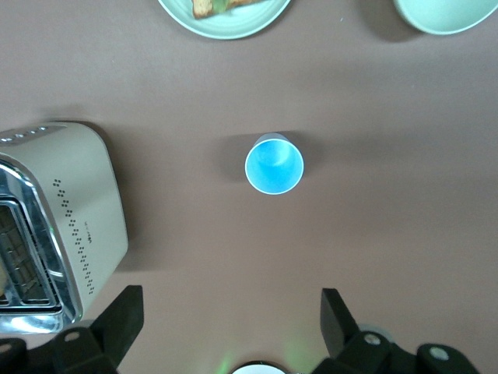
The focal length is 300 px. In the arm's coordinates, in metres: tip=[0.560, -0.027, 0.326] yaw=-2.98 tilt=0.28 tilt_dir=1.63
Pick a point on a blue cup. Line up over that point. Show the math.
Blue cup: at (274, 161)
Spot straight below the gripper: (249, 165)
Offset right in the image ≈ 0.037 m
Offset up in the image ≈ -0.014 m
Image right, in the arm's axes = (cos(yaw), sin(yaw)) = (cos(-2.98), sin(-2.98)) = (-0.987, -0.161)
Image up, in the arm's axes = (-sin(yaw), cos(yaw)) = (0.161, -0.987)
Move = offset right * image right + offset up * image up = 0.037 * (-0.987, -0.161) + (-0.014) * (0.161, -0.987) = (-0.039, 0.008) m
New position = tip + move = (0.560, -0.027) + (-0.039, 0.008) = (0.521, -0.019) m
Distance to move = sqrt((-0.039)^2 + 0.008^2) = 0.040 m
Already lined up (within 0.02 m)? 0.040 >= 0.02, so no
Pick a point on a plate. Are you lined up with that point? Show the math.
Plate: at (243, 21)
Spot straight below the gripper: (249, 165)
Offset right in the image ≈ -0.005 m
Offset up in the image ≈ 0.182 m
Image right, in the arm's axes = (cos(yaw), sin(yaw)) = (cos(-2.98), sin(-2.98)) = (-0.987, -0.161)
Image up, in the arm's axes = (-sin(yaw), cos(yaw)) = (0.161, -0.987)
Move = offset right * image right + offset up * image up = -0.005 * (-0.987, -0.161) + 0.182 * (0.161, -0.987) = (0.034, -0.179) m
New position = tip + move = (0.560, -0.027) + (0.034, -0.179) = (0.594, -0.206) m
Distance to move = sqrt(0.034^2 + (-0.179)^2) = 0.182 m
Lined up (within 0.02 m)? 0.182 >= 0.02, so no
